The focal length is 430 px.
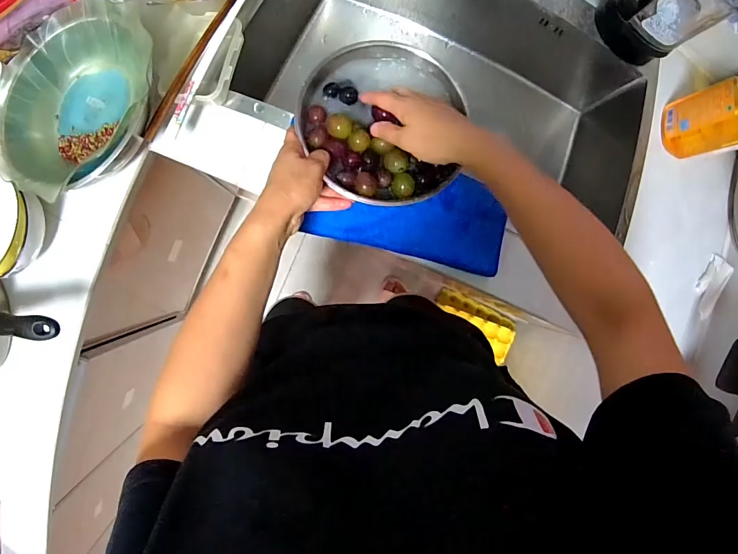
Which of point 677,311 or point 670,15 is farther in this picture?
point 677,311

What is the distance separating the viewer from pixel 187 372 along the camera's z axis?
0.984ft

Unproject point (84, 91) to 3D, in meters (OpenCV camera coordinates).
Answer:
(-0.382, -0.244, 0.435)

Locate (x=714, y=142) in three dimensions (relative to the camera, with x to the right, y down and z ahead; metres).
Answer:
(0.555, -0.212, 0.490)

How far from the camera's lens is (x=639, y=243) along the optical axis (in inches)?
22.34

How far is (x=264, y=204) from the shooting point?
0.360 m

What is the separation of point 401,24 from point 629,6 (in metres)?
0.440

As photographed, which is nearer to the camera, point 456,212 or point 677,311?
point 456,212

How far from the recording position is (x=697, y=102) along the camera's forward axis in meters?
0.478

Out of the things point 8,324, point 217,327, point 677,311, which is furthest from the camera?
point 677,311

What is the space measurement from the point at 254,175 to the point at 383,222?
0.554ft

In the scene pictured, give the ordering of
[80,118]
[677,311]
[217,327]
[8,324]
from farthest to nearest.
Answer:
[677,311]
[80,118]
[8,324]
[217,327]

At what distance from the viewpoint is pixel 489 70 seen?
2.494ft

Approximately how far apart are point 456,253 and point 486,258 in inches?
1.52

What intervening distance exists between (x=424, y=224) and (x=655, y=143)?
0.442 metres

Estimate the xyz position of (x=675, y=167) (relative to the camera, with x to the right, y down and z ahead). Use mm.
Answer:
(526, -184, 573)

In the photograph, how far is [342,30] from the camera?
0.719m

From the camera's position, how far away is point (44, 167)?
40.1 centimetres

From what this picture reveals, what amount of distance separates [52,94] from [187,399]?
455 millimetres

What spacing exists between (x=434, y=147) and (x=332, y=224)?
0.174 meters

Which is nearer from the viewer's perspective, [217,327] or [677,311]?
[217,327]

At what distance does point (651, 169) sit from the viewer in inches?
22.28

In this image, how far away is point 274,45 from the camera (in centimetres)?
61.9
